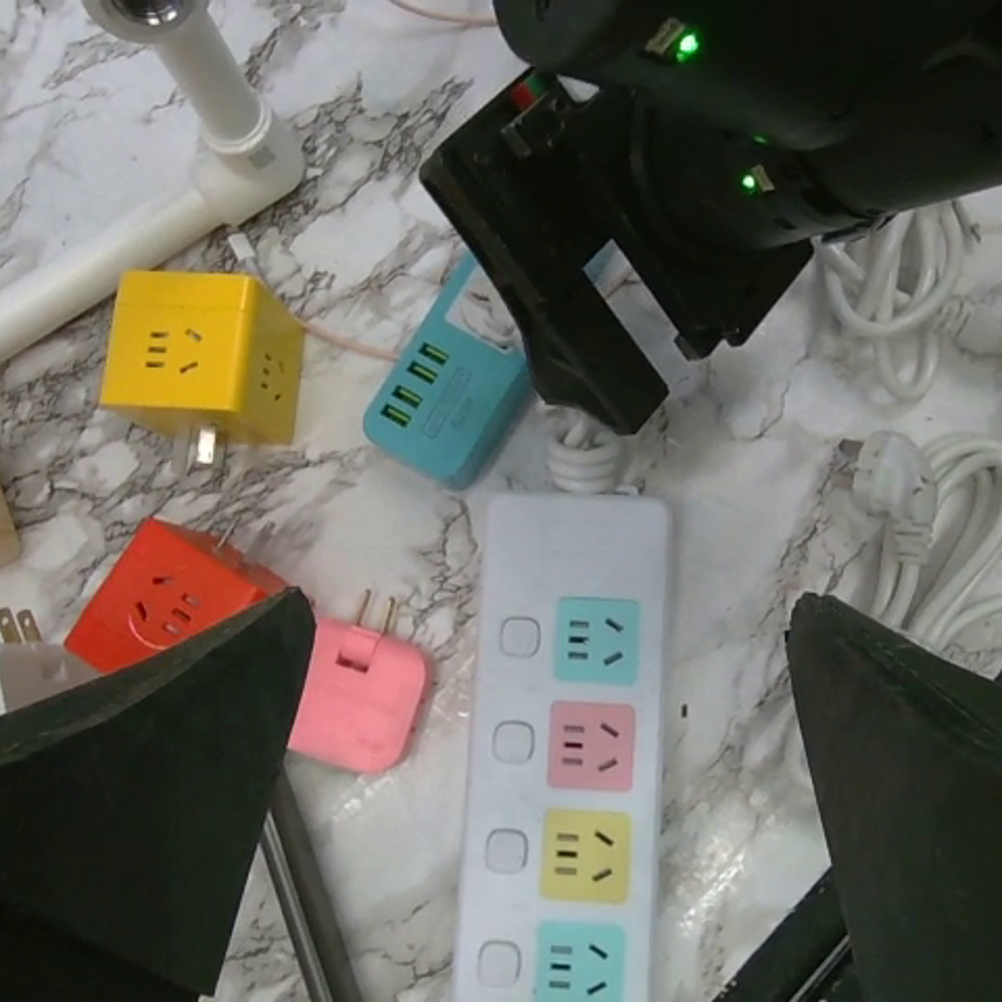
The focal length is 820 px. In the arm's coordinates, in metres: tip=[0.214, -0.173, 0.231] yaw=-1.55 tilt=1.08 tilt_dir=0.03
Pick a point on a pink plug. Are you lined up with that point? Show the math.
Pink plug: at (366, 683)
Going straight down, the gripper lands at: (586, 652)
Offset right in the picture ≈ -0.094 m
Offset up in the picture ≈ -0.012 m
Picture right, in the arm's axes = (cos(yaw), sin(yaw)) = (cos(-1.55), sin(-1.55)) = (0.021, -1.000)
Picture up, in the arm's axes = (-sin(yaw), cos(yaw)) = (1.000, 0.021)
Move = offset right · picture right + offset up · picture up = -0.094 · (0.021, -1.000) + (-0.012) · (1.000, 0.021) = (-0.014, 0.094) m
Target = tip + move = (0.214, -0.173) + (-0.014, 0.094) = (0.200, -0.079) m
Length of the move = √((-0.014)² + 0.094²) = 0.095 m
Lined up (within 0.02 m)? 0.095 ≥ 0.02, so no
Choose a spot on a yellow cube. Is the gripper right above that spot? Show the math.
Yellow cube: at (203, 345)
Going straight down, the gripper lands at: (586, 652)
Offset right in the picture ≈ -0.153 m
Offset up in the picture ≈ 0.122 m
Picture right, in the arm's axes = (cos(yaw), sin(yaw)) = (cos(-1.55), sin(-1.55)) = (0.021, -1.000)
Picture up, in the arm's axes = (-sin(yaw), cos(yaw)) = (1.000, 0.021)
Move = offset right · picture right + offset up · picture up = -0.153 · (0.021, -1.000) + 0.122 · (1.000, 0.021) = (0.119, 0.156) m
Target = tip + move = (0.214, -0.173) + (0.119, 0.156) = (0.333, -0.017) m
Length of the move = √(0.119² + 0.156²) = 0.196 m
Lined up (within 0.02 m)? 0.196 ≥ 0.02, so no
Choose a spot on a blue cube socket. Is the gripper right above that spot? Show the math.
Blue cube socket: at (454, 395)
Going straight down, the gripper lands at: (586, 652)
Offset right in the picture ≈ -0.056 m
Offset up in the picture ≈ 0.108 m
Picture right, in the arm's axes = (cos(yaw), sin(yaw)) = (cos(-1.55), sin(-1.55)) = (0.021, -1.000)
Picture up, in the arm's axes = (-sin(yaw), cos(yaw)) = (1.000, 0.021)
Move = offset right · picture right + offset up · picture up = -0.056 · (0.021, -1.000) + 0.108 · (1.000, 0.021) = (0.107, 0.058) m
Target = tip + move = (0.214, -0.173) + (0.107, 0.058) = (0.321, -0.115) m
Length of the move = √(0.107² + 0.058²) = 0.122 m
Lined up (within 0.02 m)? 0.122 ≥ 0.02, so no
